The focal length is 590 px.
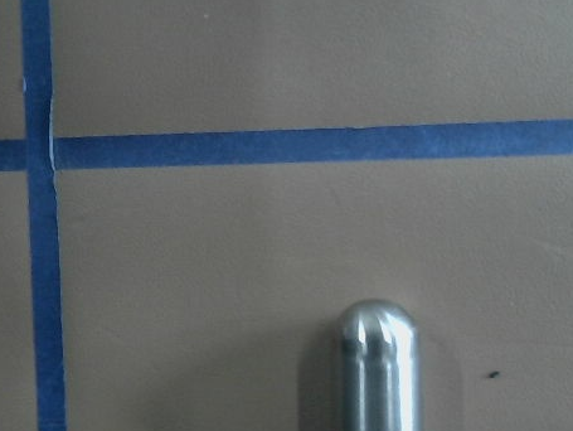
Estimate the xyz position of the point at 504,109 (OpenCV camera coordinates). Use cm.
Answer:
(6.2, -3.0, 16.3)

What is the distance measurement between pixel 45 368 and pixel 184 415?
1.88 inches

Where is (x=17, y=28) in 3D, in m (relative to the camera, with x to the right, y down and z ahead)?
(-0.084, -0.059, 0.189)

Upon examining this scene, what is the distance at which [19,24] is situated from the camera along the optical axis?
18.9 cm

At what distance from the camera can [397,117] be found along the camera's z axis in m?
0.169

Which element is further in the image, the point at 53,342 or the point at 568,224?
the point at 53,342

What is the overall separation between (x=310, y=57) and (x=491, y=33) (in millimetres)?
52

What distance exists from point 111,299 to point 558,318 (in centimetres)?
13.4

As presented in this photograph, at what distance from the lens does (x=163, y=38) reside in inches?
7.11

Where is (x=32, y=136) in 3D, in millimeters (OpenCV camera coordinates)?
(-80, -25, 190)

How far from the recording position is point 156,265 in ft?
0.602

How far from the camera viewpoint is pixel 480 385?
16.8 centimetres

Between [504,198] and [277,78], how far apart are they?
2.95 inches

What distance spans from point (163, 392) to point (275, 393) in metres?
0.035

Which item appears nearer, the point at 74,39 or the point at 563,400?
the point at 563,400

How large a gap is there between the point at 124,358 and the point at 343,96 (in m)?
0.105

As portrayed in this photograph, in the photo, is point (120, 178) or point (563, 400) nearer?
point (563, 400)

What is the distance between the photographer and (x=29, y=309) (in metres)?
0.193

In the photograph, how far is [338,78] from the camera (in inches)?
6.75

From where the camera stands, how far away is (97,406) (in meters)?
0.190

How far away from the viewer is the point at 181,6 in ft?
0.587
